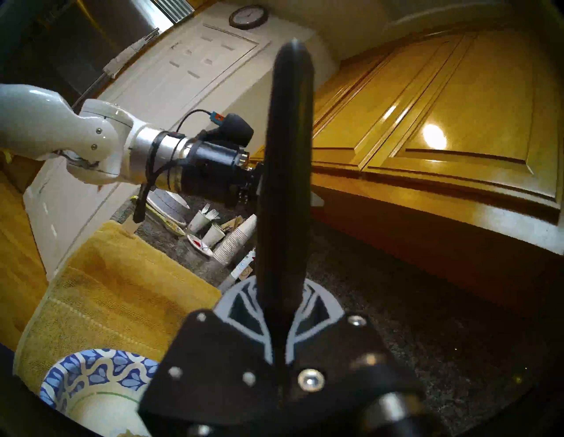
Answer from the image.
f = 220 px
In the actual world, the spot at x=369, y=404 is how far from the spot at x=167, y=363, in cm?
5.6 centimeters
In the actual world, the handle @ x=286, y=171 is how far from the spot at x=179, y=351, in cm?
6.8 centimeters
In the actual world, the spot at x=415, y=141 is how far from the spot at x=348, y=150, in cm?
19.2 centimeters
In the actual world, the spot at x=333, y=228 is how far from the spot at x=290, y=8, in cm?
156.1 centimeters
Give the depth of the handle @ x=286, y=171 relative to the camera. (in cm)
7.4 centimeters
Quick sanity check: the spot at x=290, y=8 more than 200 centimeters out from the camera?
no
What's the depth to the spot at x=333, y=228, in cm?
89.3 centimeters
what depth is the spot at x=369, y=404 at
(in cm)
4.3 centimeters
